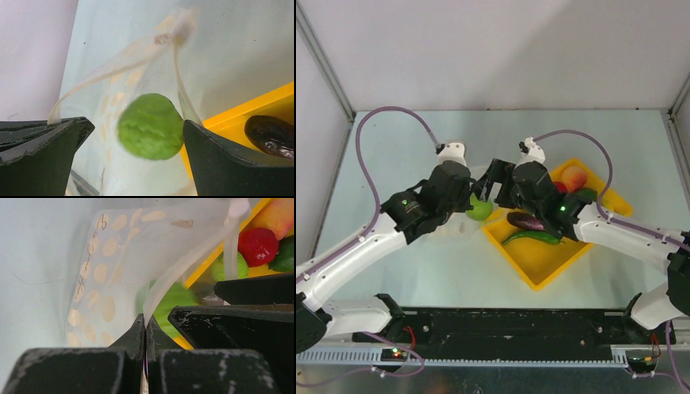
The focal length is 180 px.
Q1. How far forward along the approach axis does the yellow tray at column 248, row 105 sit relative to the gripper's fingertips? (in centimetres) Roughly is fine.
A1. 5 centimetres

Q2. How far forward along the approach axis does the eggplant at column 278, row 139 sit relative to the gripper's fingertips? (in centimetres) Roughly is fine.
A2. 2 centimetres

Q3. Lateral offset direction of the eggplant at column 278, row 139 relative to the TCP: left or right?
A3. Right

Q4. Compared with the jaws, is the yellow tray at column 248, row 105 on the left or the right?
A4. Right

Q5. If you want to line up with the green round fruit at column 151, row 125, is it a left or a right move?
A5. Right

